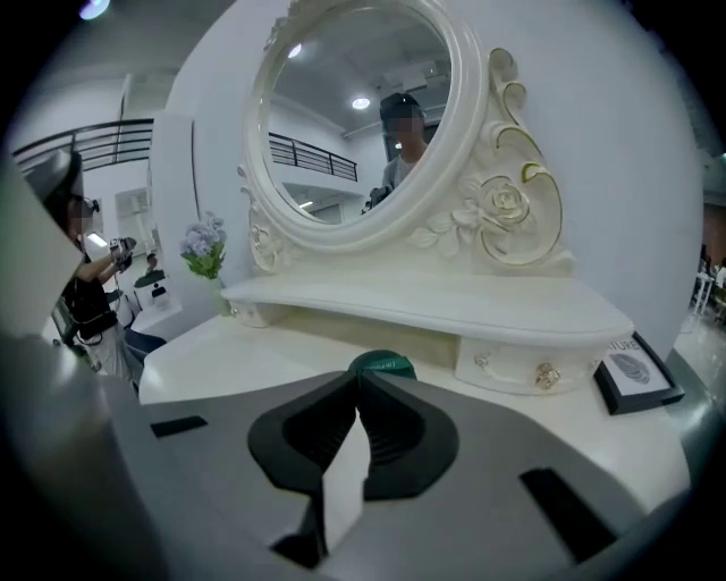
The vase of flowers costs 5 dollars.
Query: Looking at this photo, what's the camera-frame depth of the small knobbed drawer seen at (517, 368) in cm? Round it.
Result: 12 cm.
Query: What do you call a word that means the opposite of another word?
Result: An antonym
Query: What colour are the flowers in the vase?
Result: Light purple
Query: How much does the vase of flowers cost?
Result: 5 dollars
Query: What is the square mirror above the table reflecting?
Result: The mirror is oval, not square; it reflects a person in a cap.
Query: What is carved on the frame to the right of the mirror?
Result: A rose with leaves and scrolls
